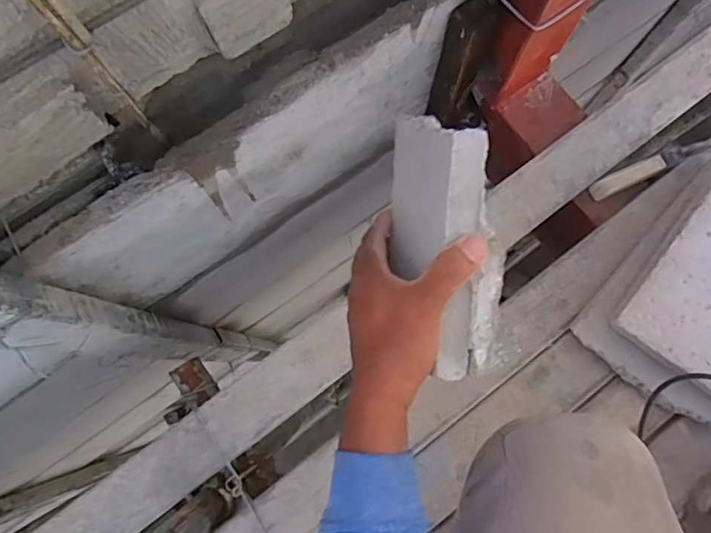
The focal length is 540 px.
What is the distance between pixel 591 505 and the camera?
39.6 centimetres

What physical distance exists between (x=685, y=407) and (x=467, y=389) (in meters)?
0.26

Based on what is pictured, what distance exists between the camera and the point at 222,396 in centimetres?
69.5

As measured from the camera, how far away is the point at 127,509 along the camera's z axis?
0.67m

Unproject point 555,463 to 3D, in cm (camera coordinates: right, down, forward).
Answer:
(15.2, 15.0, 42.0)

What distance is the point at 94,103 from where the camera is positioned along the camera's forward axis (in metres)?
0.56

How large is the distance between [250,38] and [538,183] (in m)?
0.42

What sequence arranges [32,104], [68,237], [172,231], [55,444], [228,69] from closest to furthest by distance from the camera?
[32,104]
[68,237]
[228,69]
[172,231]
[55,444]

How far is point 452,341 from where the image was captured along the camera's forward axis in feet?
1.32

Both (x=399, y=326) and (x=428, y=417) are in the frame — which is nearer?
(x=399, y=326)

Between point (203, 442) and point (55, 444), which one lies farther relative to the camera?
point (55, 444)

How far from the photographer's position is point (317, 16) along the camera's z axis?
669mm

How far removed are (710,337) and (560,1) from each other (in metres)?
0.41

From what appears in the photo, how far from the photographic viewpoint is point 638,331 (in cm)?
61.9

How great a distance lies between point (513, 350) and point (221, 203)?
43.0 cm

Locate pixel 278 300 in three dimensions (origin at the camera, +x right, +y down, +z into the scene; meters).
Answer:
(-0.210, 0.092, 1.475)

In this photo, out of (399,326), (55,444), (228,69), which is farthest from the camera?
(55,444)

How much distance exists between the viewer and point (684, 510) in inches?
26.16

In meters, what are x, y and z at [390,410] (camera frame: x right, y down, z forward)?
(0.024, 0.099, 0.377)

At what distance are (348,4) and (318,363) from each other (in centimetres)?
46.2

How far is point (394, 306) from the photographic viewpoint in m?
0.39

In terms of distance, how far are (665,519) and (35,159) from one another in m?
0.65

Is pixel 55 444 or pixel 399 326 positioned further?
pixel 55 444
